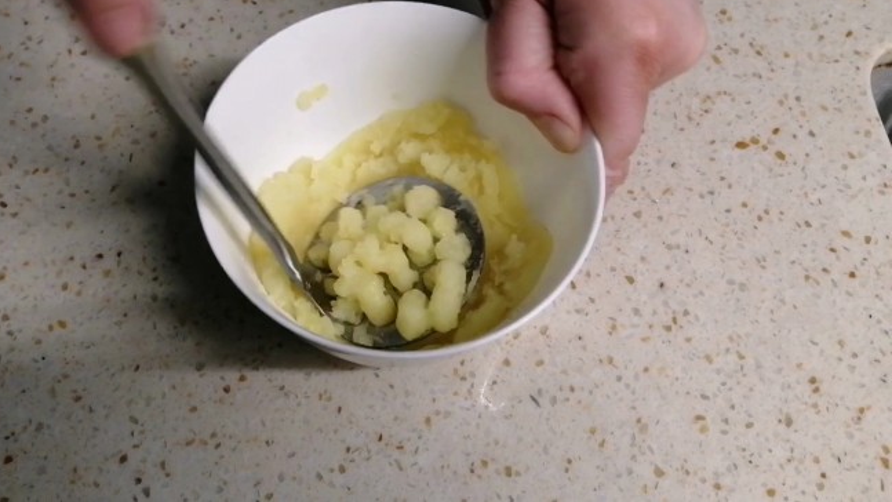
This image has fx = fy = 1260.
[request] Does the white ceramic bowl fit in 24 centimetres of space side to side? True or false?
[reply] True
